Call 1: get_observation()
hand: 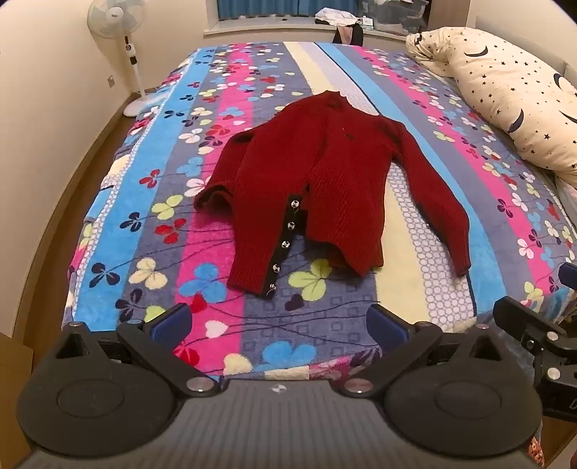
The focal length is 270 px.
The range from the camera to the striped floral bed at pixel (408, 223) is 48.5 centimetres.
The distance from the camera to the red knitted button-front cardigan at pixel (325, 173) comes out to 44.5 centimetres.
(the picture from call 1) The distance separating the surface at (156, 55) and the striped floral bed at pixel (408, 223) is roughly 220.5 centimetres.
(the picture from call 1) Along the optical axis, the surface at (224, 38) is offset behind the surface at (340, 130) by 101.7 centimetres.
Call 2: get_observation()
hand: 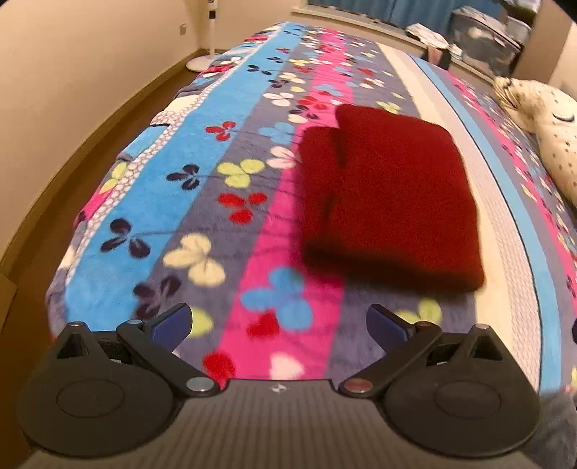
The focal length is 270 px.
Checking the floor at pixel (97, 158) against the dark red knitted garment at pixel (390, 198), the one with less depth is the dark red knitted garment.
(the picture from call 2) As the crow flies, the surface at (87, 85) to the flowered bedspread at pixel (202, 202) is 120.1 centimetres.
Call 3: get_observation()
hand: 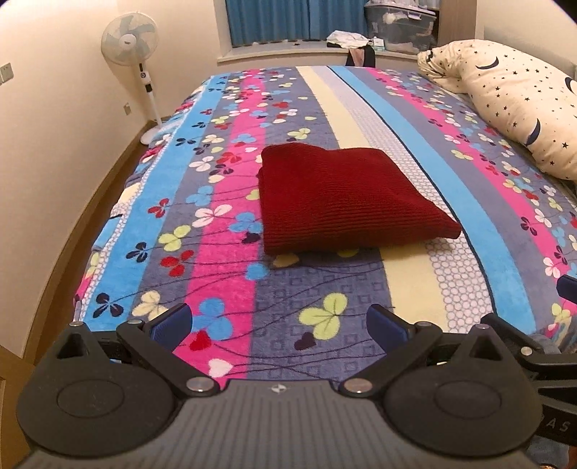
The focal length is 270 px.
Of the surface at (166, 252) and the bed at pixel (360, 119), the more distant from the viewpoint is the bed at pixel (360, 119).
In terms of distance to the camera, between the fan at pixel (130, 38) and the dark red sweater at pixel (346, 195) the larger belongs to the fan.
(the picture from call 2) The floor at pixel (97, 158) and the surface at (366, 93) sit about 122.0 centimetres from each other.
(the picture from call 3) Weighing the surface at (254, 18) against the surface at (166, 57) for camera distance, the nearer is the surface at (166, 57).
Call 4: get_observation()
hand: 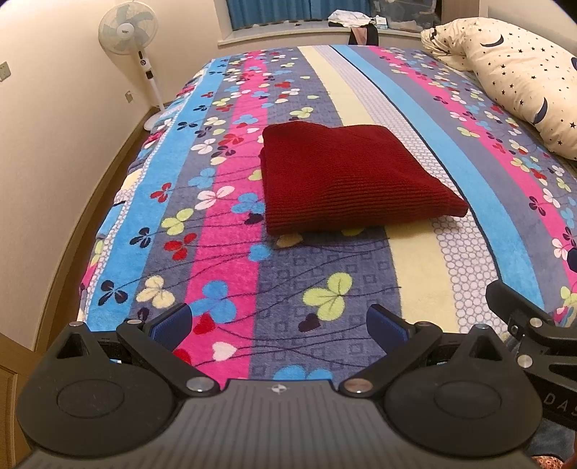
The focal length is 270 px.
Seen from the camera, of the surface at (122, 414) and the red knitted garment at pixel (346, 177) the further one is the red knitted garment at pixel (346, 177).
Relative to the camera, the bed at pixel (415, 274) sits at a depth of 37.5 centimetres.
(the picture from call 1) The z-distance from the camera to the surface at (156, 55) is 159.3 centimetres.
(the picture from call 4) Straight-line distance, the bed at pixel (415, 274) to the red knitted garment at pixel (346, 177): 18.4 centimetres.
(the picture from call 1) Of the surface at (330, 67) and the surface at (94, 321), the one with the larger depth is the surface at (330, 67).
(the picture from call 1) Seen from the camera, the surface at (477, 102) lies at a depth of 84.0 centimetres.
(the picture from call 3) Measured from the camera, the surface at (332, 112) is 87.6 centimetres away.
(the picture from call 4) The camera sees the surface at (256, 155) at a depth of 61.2 centimetres.
